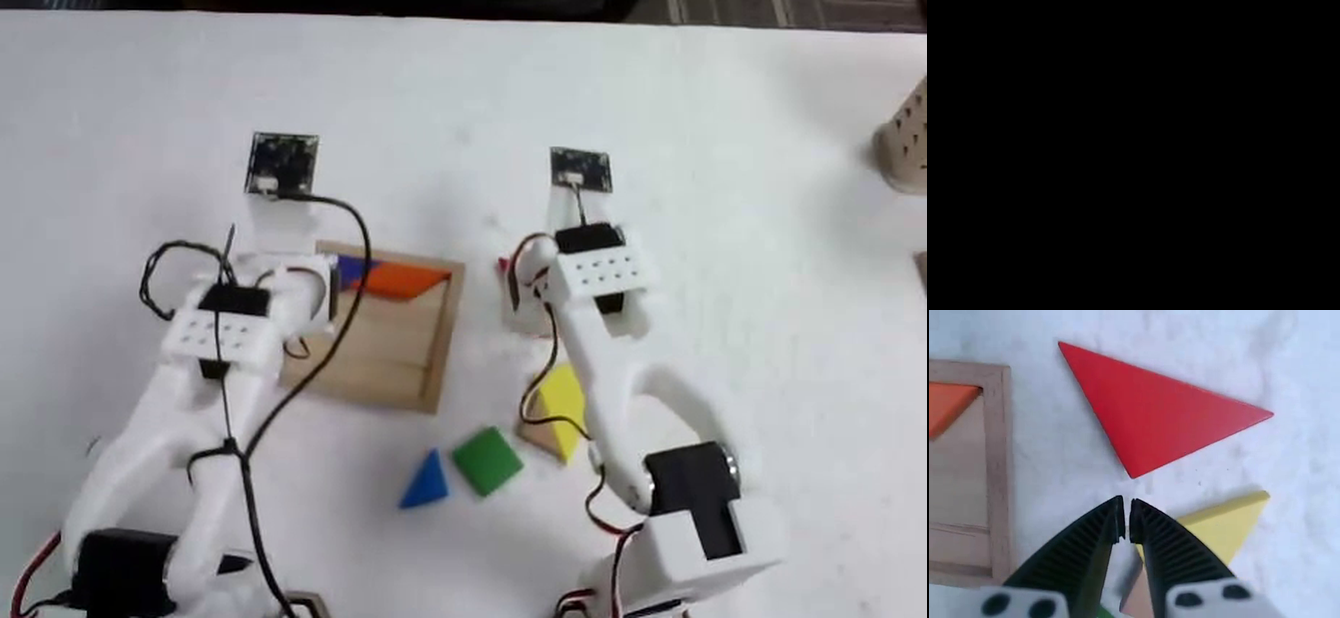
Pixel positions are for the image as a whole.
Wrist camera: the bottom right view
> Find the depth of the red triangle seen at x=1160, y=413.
Approx. 0.123 m
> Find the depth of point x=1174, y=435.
Approx. 0.125 m
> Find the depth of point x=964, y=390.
Approx. 0.125 m
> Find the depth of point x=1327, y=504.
Approx. 0.139 m
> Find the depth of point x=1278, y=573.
Approx. 0.152 m
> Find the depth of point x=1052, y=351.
Approx. 0.126 m
